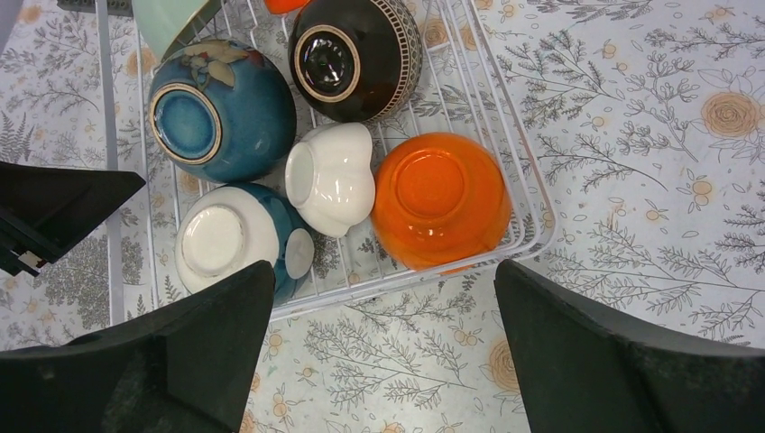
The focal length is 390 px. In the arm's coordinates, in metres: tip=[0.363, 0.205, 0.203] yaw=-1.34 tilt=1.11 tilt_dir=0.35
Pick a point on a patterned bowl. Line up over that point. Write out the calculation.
Patterned bowl: at (221, 105)
Where the gripper would land: (442, 291)
Gap right in the picture ≈ -0.143 m
Gap up in the picture ≈ 0.130 m
Picture right, in the arm's axes = (cos(yaw), sin(yaw)) = (cos(-1.34), sin(-1.34)) = (0.229, -0.973)
Picture up, in the arm's axes = (-sin(yaw), cos(yaw)) = (0.973, 0.229)
Move = gap right · picture right + gap up · picture up = -0.143 · (0.229, -0.973) + 0.130 · (0.973, 0.229) = (0.094, 0.169) m
New position = tip + move = (0.363, 0.205) + (0.094, 0.169) = (0.457, 0.374) m
Distance to move = √(0.094² + 0.169²) = 0.193 m
Lined up to begin with (within 0.02 m)? 0.193 ≥ 0.02, so no
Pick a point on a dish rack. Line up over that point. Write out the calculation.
Dish rack: at (460, 103)
Where the gripper would land: (442, 291)
Gap right in the picture ≈ 0.023 m
Gap up in the picture ≈ 0.173 m
Picture right, in the arm's axes = (cos(yaw), sin(yaw)) = (cos(-1.34), sin(-1.34)) = (0.229, -0.973)
Picture up, in the arm's axes = (-sin(yaw), cos(yaw)) = (0.973, 0.229)
Move = gap right · picture right + gap up · picture up = 0.023 · (0.229, -0.973) + 0.173 · (0.973, 0.229) = (0.174, 0.017) m
New position = tip + move = (0.363, 0.205) + (0.174, 0.017) = (0.537, 0.222) m
Distance to move = √(0.174² + 0.017²) = 0.175 m
Lined up to begin with (within 0.02 m)? 0.175 ≥ 0.02, so no
